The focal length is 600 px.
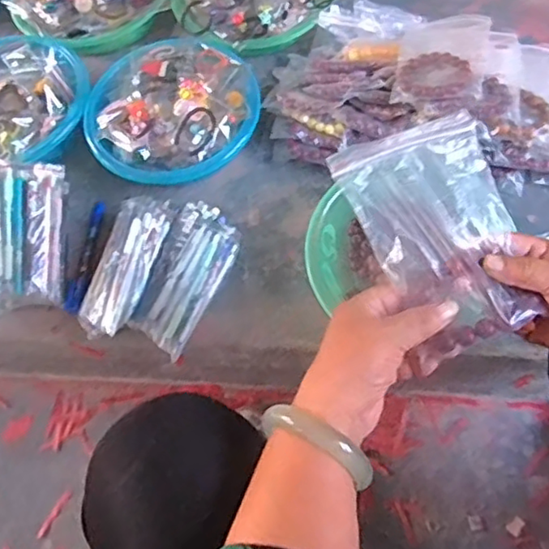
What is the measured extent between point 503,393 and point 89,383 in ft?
1.964

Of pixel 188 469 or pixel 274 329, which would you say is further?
pixel 274 329

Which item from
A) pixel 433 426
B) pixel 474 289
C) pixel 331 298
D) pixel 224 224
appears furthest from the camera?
pixel 433 426

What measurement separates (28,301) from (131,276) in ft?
0.488

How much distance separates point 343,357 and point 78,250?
50.2 centimetres

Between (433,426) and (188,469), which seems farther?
(433,426)

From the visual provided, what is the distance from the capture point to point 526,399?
838mm

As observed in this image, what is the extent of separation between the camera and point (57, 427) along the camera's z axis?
0.916 meters

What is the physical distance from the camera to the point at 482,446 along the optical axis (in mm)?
833

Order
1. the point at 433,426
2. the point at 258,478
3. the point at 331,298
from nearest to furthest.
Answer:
the point at 258,478 → the point at 331,298 → the point at 433,426

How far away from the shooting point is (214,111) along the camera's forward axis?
75.4 centimetres

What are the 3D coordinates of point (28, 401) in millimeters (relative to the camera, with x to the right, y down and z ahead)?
(-354, 178, 942)

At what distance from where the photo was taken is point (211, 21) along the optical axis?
82.7 centimetres

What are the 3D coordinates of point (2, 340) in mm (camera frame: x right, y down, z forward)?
(-328, 75, 776)

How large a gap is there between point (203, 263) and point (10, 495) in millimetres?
443

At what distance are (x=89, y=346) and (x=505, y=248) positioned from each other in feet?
1.691

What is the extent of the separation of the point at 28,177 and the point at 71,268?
122 mm

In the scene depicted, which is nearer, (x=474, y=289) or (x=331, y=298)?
(x=474, y=289)

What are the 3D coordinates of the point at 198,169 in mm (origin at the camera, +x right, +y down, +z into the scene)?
(-96, -137, 763)

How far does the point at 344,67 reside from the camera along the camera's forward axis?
78.9 cm

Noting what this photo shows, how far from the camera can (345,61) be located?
2.604 ft

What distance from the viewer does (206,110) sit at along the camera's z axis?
746mm

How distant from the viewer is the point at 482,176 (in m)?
0.440
